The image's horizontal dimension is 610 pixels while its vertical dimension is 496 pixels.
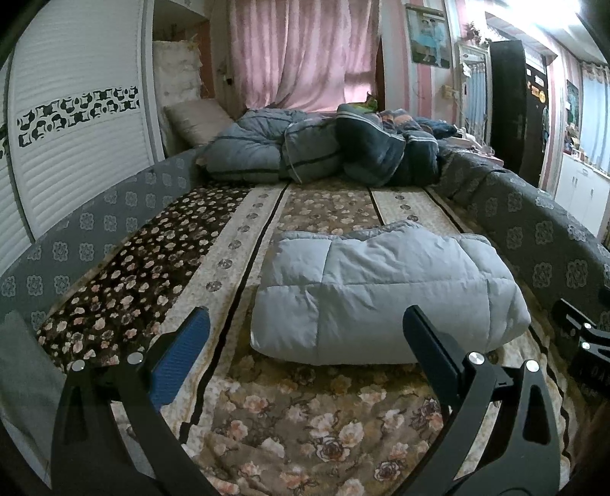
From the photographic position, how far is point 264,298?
41.9 centimetres

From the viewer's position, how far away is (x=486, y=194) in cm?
69.8

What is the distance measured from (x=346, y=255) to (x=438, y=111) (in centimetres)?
222.7

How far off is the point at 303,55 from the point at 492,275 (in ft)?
6.910

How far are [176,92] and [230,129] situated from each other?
82.7 centimetres

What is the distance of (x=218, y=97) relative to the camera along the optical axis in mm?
1889

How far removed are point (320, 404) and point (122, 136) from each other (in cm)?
157.7

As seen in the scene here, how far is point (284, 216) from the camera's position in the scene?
928 millimetres

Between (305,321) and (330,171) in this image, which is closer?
(305,321)

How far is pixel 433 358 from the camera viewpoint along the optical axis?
0.266 feet

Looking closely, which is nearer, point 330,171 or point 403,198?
point 403,198

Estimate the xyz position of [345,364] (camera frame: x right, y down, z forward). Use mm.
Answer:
(77, 222, 392)

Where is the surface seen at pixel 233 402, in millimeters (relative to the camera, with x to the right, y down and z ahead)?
(-121, 274, 327)

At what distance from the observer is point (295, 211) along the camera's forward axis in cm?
95.6

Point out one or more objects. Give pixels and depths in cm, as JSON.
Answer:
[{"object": "flowered bedspread", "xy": [289, 419], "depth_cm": 30.3}, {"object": "pillow", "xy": [195, 121], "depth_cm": 154.6}]

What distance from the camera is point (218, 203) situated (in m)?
1.098

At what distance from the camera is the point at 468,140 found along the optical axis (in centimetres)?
139.8

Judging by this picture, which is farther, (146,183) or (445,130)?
(445,130)
